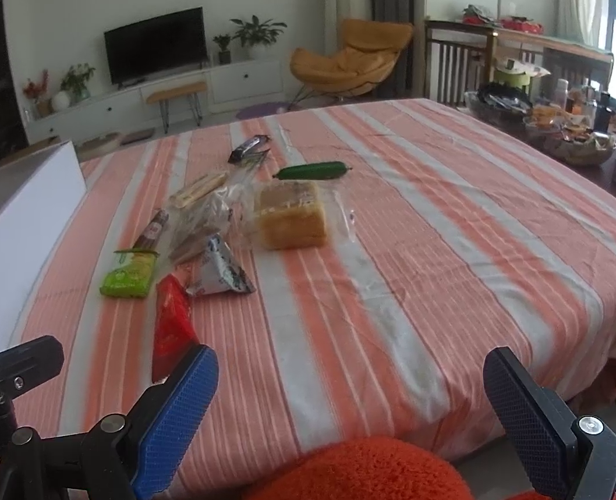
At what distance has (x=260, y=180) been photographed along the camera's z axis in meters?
0.51

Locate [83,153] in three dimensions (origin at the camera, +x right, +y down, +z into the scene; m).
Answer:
(-1.800, -0.749, 2.377)

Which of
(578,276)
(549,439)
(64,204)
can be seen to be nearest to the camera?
(549,439)

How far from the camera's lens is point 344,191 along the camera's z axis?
1.497 ft

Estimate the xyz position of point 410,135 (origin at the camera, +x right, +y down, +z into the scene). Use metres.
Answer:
(0.184, -0.210, 0.616)

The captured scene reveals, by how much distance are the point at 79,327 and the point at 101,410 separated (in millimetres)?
108

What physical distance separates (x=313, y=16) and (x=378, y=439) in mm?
3254

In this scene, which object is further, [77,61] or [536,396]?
[77,61]

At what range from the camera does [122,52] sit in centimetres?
240.3

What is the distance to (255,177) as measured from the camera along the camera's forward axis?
0.52 metres

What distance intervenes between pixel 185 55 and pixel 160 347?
3046mm

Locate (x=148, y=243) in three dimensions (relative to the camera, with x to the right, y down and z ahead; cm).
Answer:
(-18.3, -0.7, 38.2)

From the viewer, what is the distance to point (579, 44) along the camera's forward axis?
1.71 metres

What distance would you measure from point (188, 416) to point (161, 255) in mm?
318

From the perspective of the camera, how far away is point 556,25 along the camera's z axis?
222.9 cm

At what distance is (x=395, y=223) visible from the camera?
1.273ft

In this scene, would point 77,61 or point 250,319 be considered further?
point 77,61

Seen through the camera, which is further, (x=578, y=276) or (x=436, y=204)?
(x=436, y=204)

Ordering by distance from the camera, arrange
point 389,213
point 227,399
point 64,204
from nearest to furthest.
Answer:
point 227,399 < point 389,213 < point 64,204

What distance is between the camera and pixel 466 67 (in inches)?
75.56

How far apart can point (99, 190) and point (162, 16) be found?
105.28 inches

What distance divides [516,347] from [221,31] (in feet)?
10.31

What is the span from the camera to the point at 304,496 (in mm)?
154
